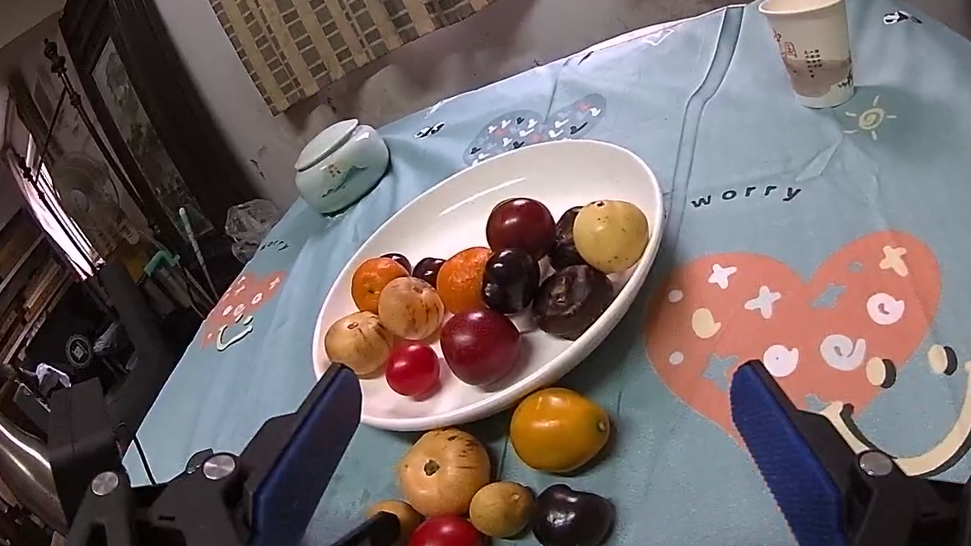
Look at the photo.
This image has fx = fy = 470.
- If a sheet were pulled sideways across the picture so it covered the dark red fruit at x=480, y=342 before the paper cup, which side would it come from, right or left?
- Left.
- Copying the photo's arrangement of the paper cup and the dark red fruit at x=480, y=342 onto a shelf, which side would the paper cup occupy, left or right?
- Right.
